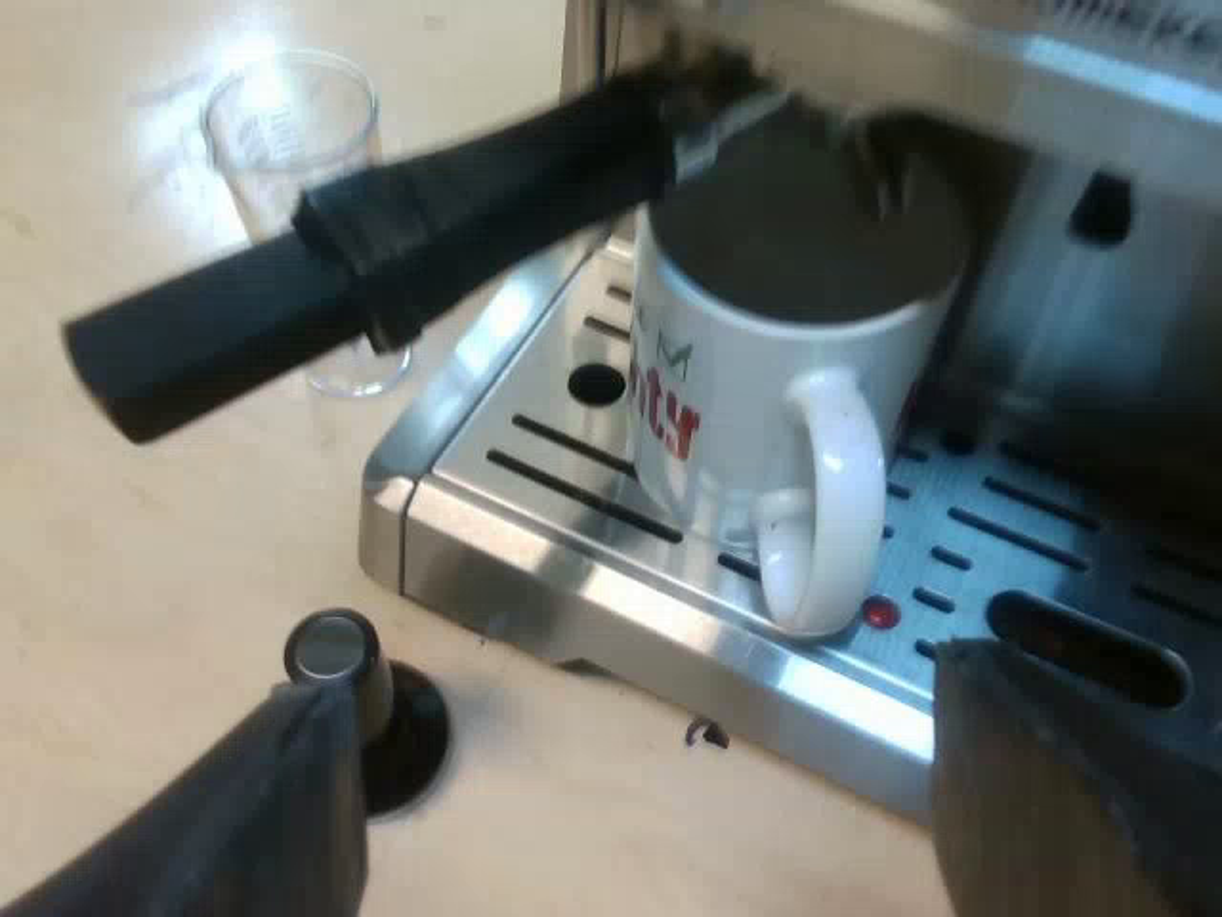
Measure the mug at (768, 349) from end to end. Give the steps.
Real size ≈ 11.2 cm
Opposite edges: (713, 539), (826, 150)
Size in pixels = √((826 − 713)² + (539 − 150)²) = 405 px
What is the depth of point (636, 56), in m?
0.327
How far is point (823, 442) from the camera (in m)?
0.263
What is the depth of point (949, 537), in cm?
34.8
